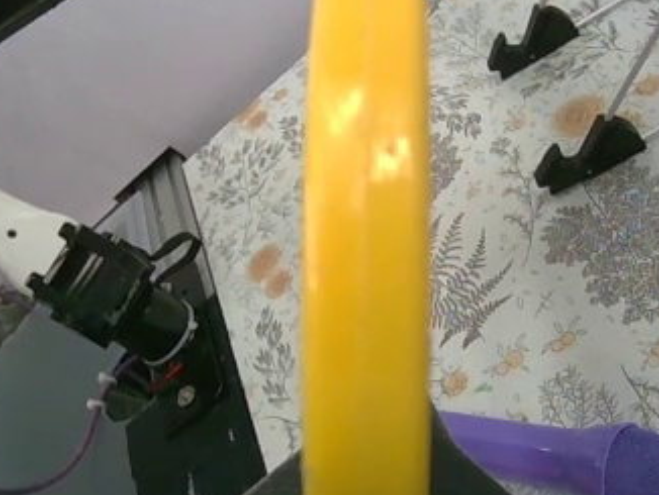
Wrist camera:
**Identify whichever of the spot at 449,423 and the spot at 170,279 lies farther from the camera.**
The spot at 170,279.

**How far does the camera sit from the spot at 496,417?**
About 18.8in.

**the depth at the spot at 9,241?**
About 24.5in.

**The spot at 502,409 is how far from the camera?**
About 18.8in.

